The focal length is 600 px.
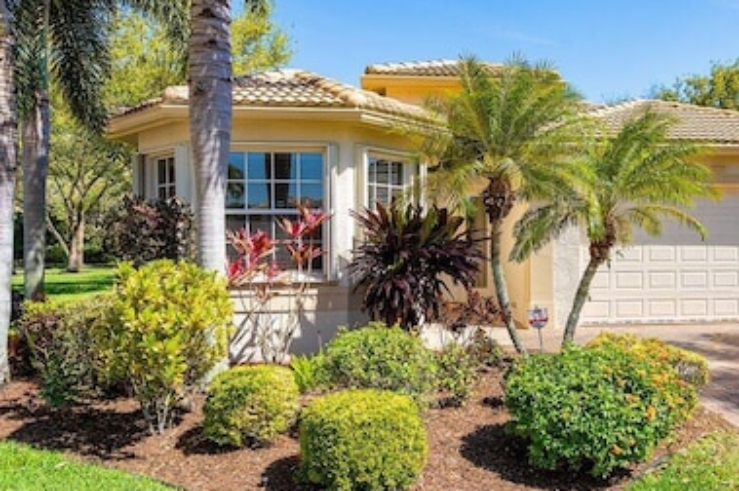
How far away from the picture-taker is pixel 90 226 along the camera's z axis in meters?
31.8

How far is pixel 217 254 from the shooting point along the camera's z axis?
7776mm

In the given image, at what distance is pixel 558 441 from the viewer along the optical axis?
5.08 m

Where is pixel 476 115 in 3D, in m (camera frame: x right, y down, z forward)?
(1.46, -1.75, 7.92)

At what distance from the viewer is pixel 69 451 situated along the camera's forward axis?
22.1 ft

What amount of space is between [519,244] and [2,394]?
23.2 feet

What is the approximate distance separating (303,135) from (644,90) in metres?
34.3

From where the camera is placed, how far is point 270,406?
6113 millimetres

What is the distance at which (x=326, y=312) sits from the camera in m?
10.1

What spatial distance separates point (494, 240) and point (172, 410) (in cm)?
444

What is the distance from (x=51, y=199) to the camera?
2849cm

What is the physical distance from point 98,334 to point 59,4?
27.1ft

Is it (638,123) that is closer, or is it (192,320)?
(192,320)

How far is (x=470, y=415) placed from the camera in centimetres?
665

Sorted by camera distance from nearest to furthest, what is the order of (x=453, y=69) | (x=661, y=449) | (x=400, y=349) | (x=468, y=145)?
(x=661, y=449)
(x=400, y=349)
(x=468, y=145)
(x=453, y=69)

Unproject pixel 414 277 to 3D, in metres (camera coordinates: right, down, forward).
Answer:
(0.70, 0.46, 8.92)

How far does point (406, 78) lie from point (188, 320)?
34.0 ft

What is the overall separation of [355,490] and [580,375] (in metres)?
2.16

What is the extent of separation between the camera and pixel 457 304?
10881mm

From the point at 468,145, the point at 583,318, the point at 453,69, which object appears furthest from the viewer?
the point at 453,69

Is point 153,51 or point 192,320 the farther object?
point 153,51

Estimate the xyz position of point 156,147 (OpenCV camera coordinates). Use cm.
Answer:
(-380, -184, 1165)

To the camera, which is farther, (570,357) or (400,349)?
(400,349)
